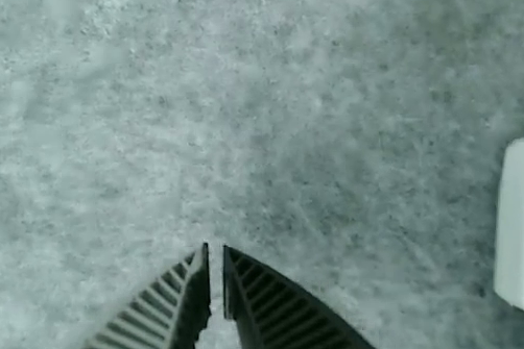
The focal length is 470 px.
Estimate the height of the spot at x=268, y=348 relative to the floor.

6.3 cm

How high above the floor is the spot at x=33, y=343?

0.0 cm

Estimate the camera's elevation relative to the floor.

15.2 cm

